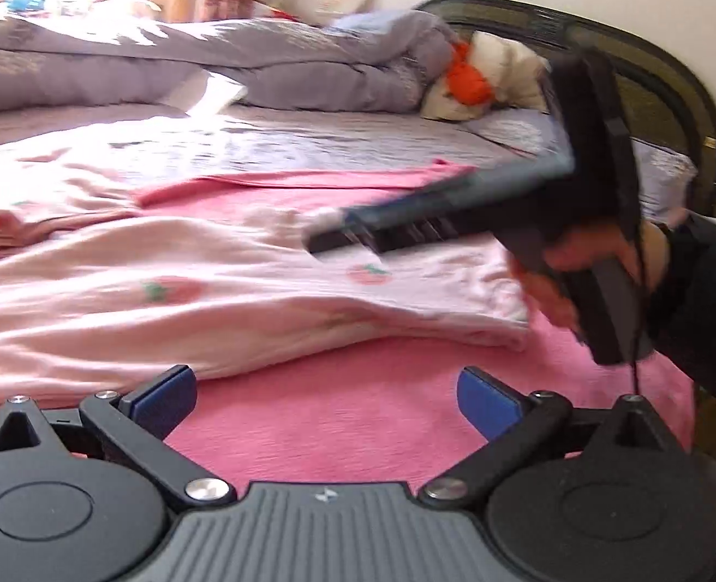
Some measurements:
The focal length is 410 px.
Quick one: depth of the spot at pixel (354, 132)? 32.5 inches
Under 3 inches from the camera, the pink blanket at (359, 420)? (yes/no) no
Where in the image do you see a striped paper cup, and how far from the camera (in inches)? I'd need a view that shows the striped paper cup, and this one doesn't.
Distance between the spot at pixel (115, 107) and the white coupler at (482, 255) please I can't tell, because I don't see any white coupler.
